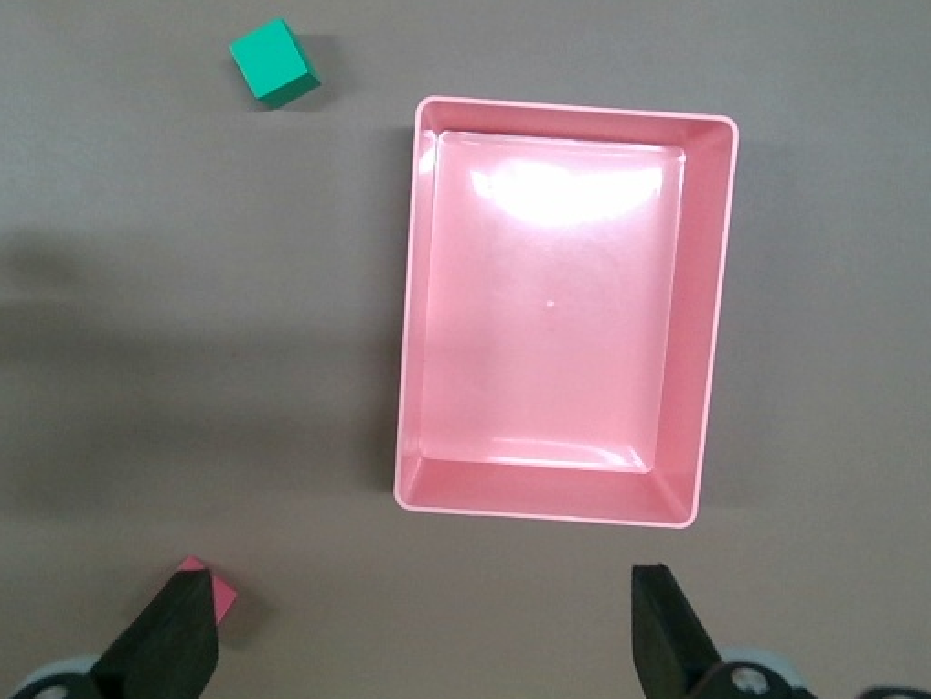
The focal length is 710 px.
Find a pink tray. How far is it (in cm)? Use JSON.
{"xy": [569, 224], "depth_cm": 62.9}
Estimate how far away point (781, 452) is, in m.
0.651
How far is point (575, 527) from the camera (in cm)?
66.5
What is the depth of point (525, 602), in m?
0.675
